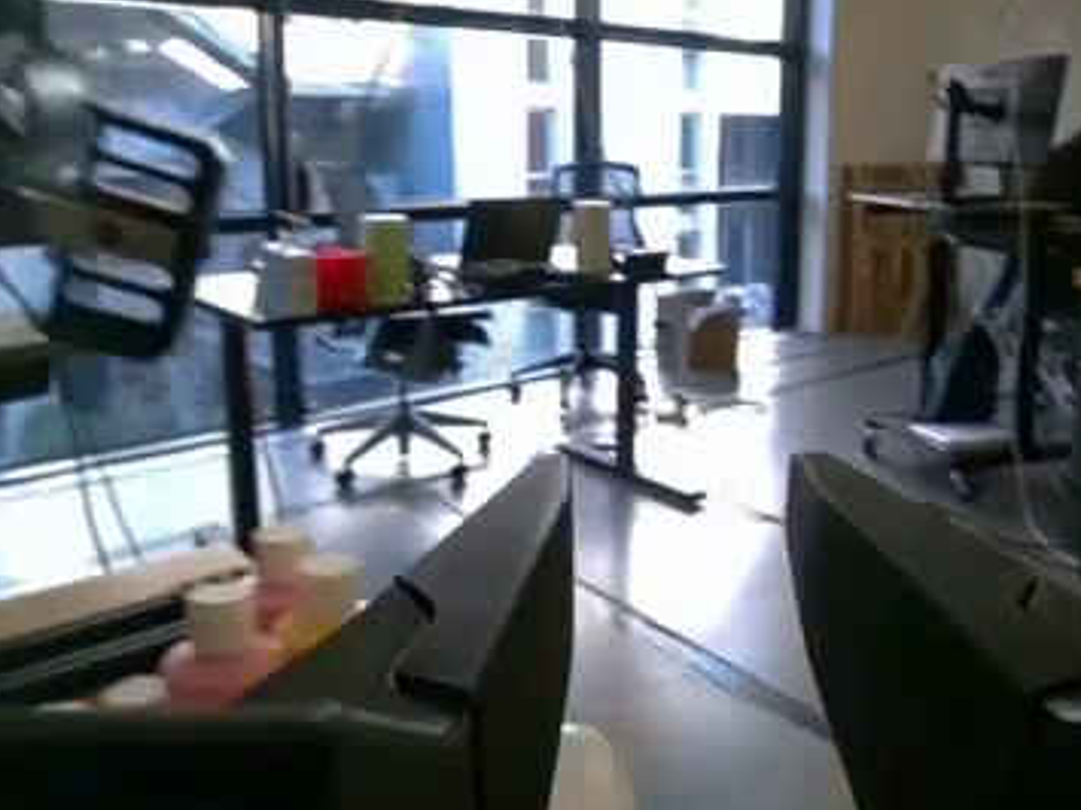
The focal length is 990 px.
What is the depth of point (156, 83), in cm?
335.3
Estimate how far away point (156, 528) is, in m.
2.81
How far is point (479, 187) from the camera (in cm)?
413.4
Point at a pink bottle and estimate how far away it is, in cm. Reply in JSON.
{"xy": [214, 665], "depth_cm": 41.2}
